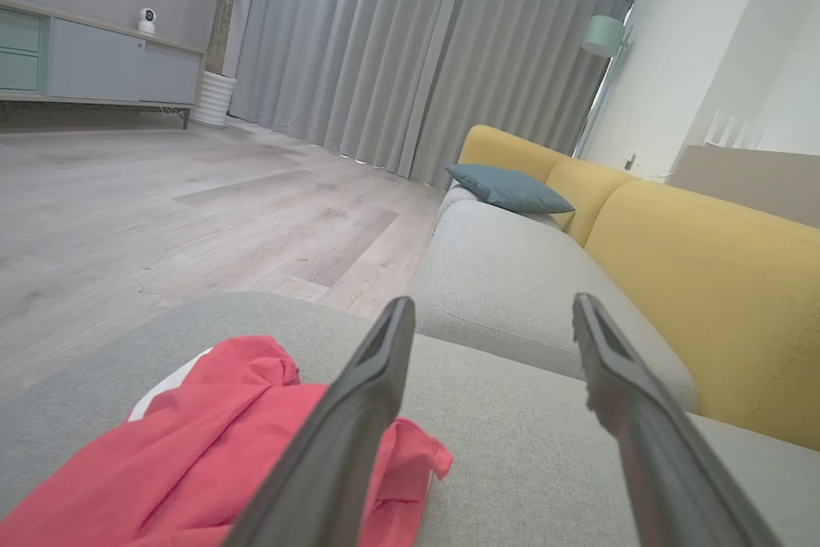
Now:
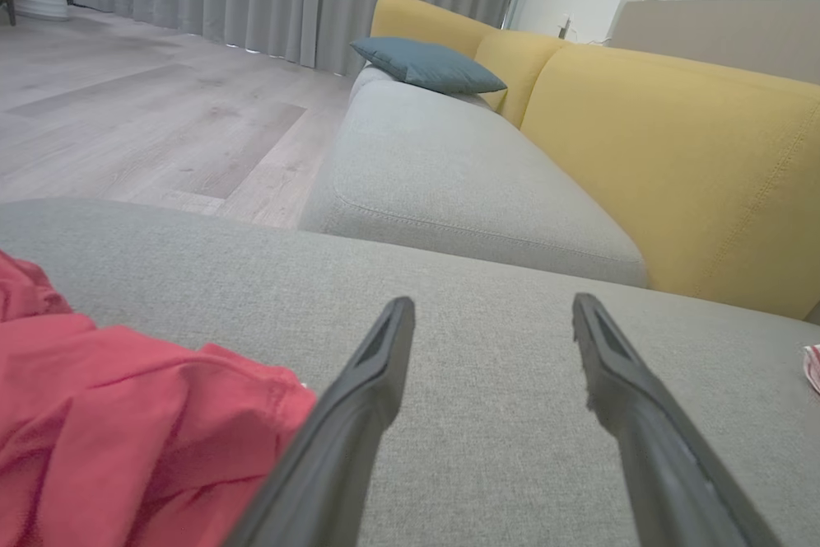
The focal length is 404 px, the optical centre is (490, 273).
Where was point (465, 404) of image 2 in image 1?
[536, 482]
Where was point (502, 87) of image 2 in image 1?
[570, 210]
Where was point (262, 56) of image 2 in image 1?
[367, 166]
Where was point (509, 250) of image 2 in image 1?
[569, 363]
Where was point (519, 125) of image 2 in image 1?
[583, 244]
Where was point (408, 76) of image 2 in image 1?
[491, 197]
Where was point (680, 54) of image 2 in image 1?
[737, 195]
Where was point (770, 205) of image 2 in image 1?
[813, 347]
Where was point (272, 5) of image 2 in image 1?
[383, 127]
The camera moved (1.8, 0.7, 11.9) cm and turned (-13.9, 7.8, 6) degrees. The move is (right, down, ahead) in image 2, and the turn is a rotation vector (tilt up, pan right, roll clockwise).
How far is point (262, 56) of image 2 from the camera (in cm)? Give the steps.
In image 1: (367, 166)
Lens distortion: small
Without the rotation = (367, 166) rotated by (13.9, -7.8, -6) degrees = (269, 61)
Parallax in x = 269 − 262 = 7 px, too small to triangulate
Depth by eye ≈ 288.6 cm
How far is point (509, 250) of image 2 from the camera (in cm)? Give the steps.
In image 1: (569, 363)
Lens distortion: small
Without the rotation = (569, 363) rotated by (13.9, -7.8, -6) degrees = (515, 257)
Parallax in y = 257 − 250 = 7 px, too small to triangulate
Depth by eye ≈ 58.8 cm
